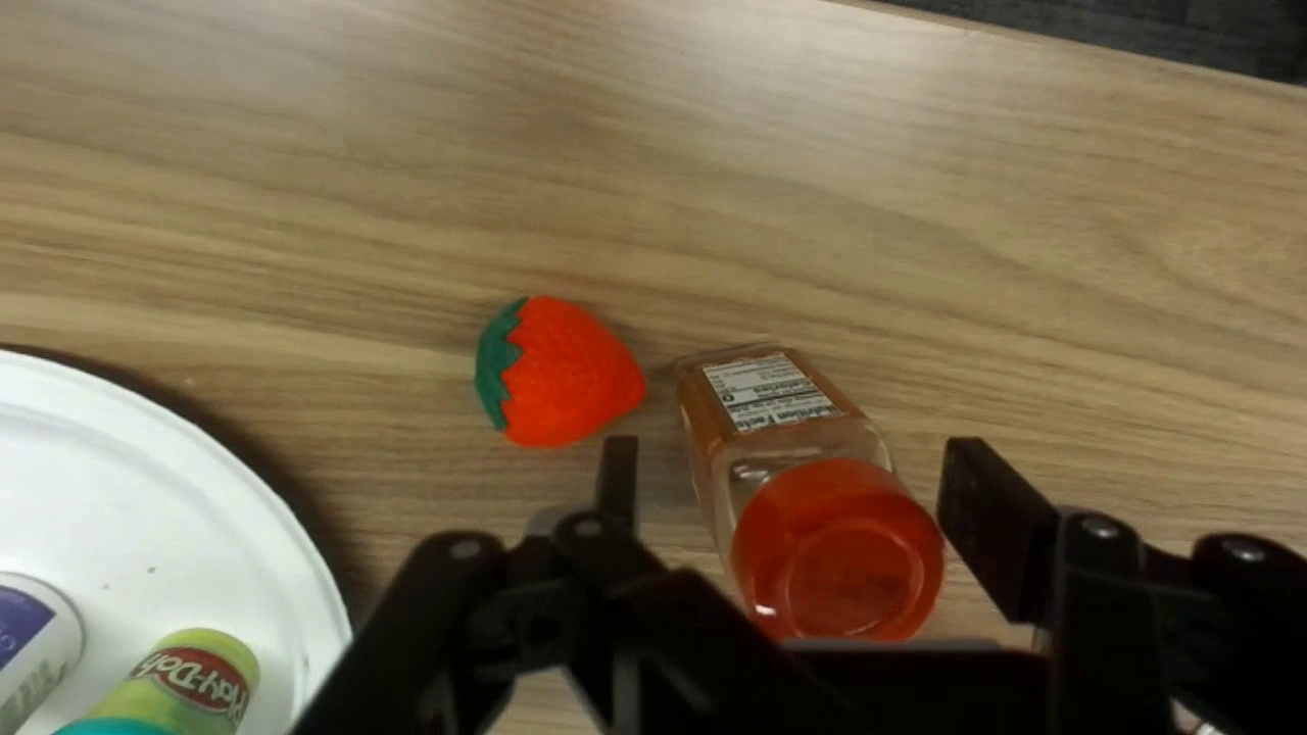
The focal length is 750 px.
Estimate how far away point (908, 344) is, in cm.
25.9
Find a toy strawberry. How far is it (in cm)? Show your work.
Location: (566, 380)
Edge pixels: (509, 304), (590, 435)
Span in the image = √((590 − 509)² + (435 − 304)²) = 154 px
True span ≈ 4.4 cm
Depth = focal length × true span / span in the image = 750 × 4.4 / 154 = 21.4 cm
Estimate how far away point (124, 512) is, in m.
0.24
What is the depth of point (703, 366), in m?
0.24
